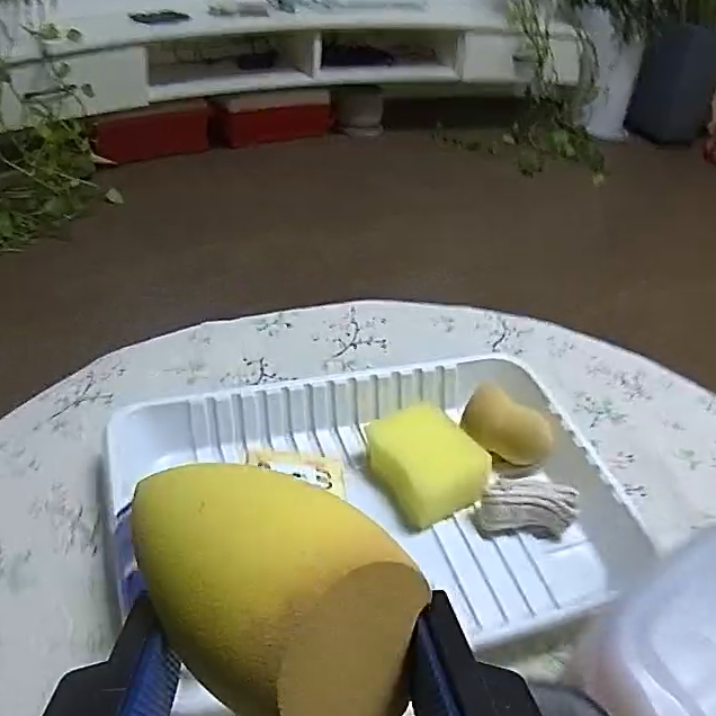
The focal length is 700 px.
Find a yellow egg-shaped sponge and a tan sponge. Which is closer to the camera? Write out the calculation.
Yellow egg-shaped sponge: pixel (273, 603), depth ≈ 9.4 cm
Tan sponge: pixel (507, 422), depth ≈ 39.3 cm
Compare the depths: 9.4 < 39.3
Closer: yellow egg-shaped sponge
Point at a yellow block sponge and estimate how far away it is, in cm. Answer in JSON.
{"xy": [423, 464], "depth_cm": 37.5}
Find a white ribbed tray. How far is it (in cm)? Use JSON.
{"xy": [530, 571], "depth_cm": 35.4}
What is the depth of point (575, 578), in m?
0.35
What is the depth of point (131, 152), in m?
1.78
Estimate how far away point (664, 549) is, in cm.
36.4
